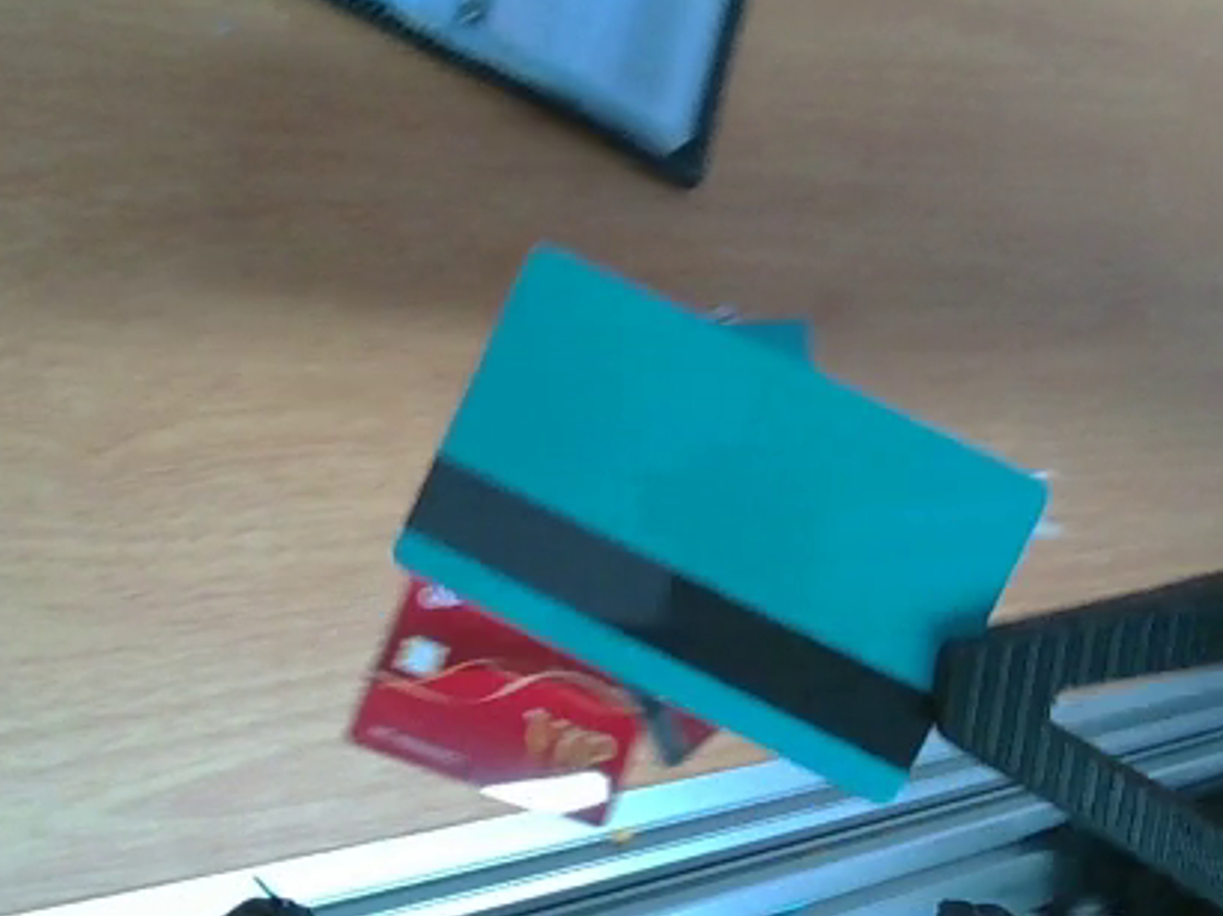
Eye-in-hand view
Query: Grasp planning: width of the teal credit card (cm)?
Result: roughly 5.2 centimeters
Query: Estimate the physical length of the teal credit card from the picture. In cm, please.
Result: roughly 7.8 centimeters
